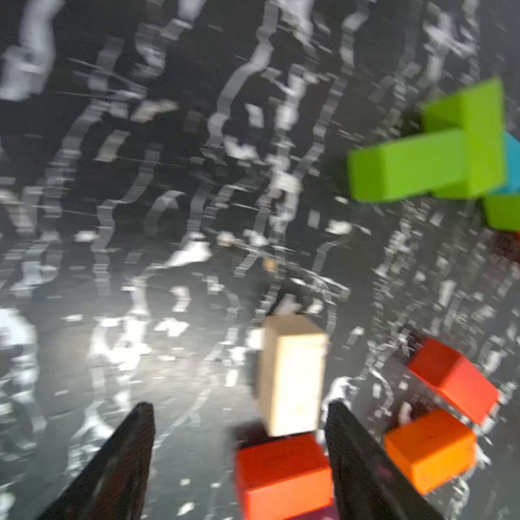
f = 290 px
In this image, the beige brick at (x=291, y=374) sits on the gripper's right.
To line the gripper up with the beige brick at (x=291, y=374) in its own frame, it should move 0.028 m right and 0.043 m down.
